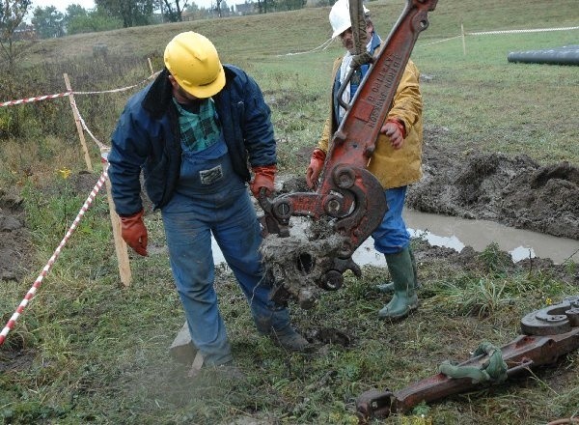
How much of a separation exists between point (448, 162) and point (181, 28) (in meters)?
42.1

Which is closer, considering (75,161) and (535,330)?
(535,330)

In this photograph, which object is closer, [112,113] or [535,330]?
[535,330]

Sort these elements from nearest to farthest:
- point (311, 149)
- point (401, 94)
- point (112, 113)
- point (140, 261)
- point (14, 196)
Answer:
point (401, 94) → point (140, 261) → point (14, 196) → point (311, 149) → point (112, 113)

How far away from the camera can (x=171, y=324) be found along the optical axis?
4.71m

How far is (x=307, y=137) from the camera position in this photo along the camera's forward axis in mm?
10758

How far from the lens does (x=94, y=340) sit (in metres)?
4.53

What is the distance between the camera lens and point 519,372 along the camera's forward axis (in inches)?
130

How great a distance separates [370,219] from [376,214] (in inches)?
1.9

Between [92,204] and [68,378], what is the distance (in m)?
3.89

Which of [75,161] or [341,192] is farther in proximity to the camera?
[75,161]

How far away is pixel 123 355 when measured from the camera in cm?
420

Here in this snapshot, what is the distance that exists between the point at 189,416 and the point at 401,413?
1130 millimetres

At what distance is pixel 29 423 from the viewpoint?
3.58 meters

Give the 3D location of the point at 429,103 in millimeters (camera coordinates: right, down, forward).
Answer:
(2811, -2174, 12867)

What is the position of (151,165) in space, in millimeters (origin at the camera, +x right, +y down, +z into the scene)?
(-794, -270, 3709)

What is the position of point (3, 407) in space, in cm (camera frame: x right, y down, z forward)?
(-163, 111, 366)

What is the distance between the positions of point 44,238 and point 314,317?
3.47m

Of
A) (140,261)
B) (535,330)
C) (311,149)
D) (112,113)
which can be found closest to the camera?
(535,330)

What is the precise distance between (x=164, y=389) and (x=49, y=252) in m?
3.13

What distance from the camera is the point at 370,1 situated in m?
57.6

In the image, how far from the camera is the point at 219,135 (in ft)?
12.3

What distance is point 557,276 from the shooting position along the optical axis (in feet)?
15.8
